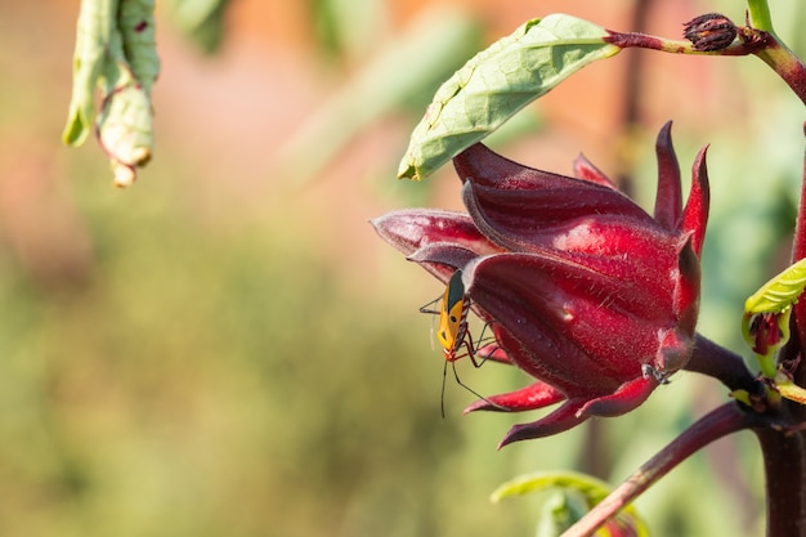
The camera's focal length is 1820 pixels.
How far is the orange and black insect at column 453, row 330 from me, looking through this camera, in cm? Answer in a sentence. The orange and black insect at column 453, row 330 is at a depth of 26.0 cm.
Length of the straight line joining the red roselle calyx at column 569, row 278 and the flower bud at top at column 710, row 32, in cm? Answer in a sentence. Measured in 3D, the distance from the red roselle calyx at column 569, row 278 to the flower bud at top at column 710, row 32 is 3.7 cm.
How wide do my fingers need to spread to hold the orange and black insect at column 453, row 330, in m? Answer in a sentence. The breadth of the orange and black insect at column 453, row 330 is about 0.004 m.
